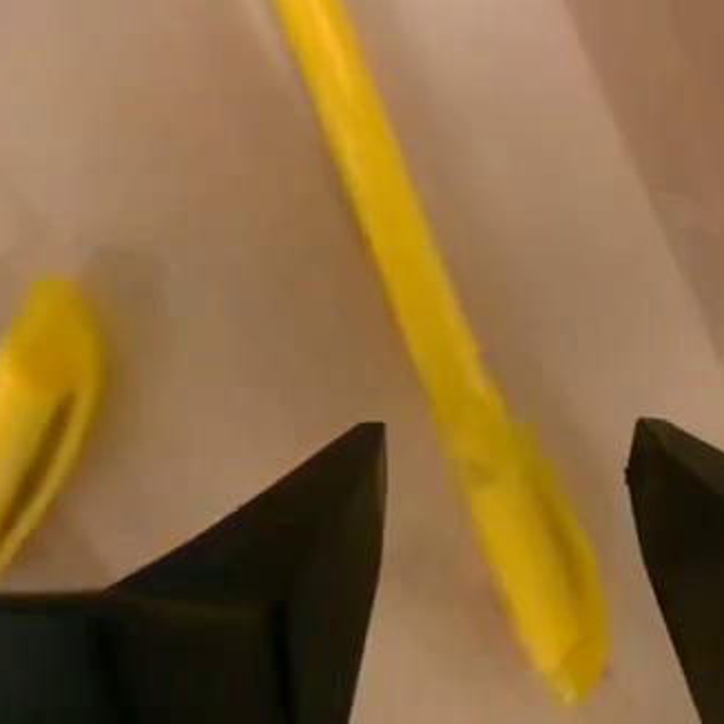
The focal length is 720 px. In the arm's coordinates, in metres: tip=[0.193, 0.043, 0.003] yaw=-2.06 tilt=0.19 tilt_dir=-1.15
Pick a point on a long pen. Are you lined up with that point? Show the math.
Long pen: pixel (419, 326)
Going straight down, the gripper lands at: (505, 430)
Offset right in the picture ≈ -0.014 m
Offset up in the picture ≈ 0.018 m
Picture right, in the arm's axes = (cos(yaw), sin(yaw)) = (cos(-2.06), sin(-2.06)) = (-0.470, -0.883)
Picture up, in the arm's axes = (-sin(yaw), cos(yaw)) = (0.883, -0.470)
Move = offset right × picture right + offset up × picture up = -0.014 × (-0.470, -0.883) + 0.018 × (0.883, -0.470) = (0.022, 0.004) m
New position = tip + move = (0.193, 0.043) + (0.022, 0.004) = (0.215, 0.047) m
Distance to move = √(0.022² + 0.004²) = 0.022 m
Lined up (within 0.02 m)? 0.022 ≥ 0.02, so no
